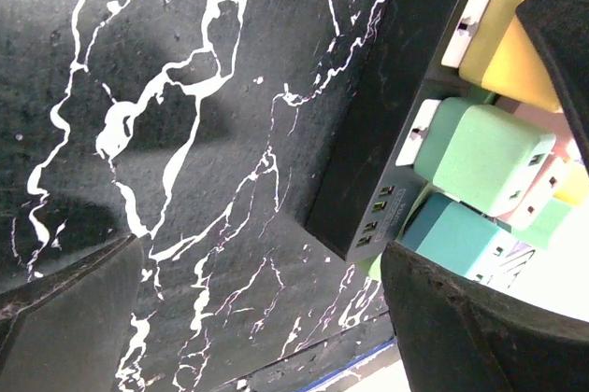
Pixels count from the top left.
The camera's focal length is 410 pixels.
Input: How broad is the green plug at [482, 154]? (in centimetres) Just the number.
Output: 4.8
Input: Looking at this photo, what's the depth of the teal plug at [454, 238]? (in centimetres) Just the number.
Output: 22.8
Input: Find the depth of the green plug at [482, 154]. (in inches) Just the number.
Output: 6.7
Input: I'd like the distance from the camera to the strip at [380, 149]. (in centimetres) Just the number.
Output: 18.7
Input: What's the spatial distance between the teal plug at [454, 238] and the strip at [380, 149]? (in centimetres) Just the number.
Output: 8.3
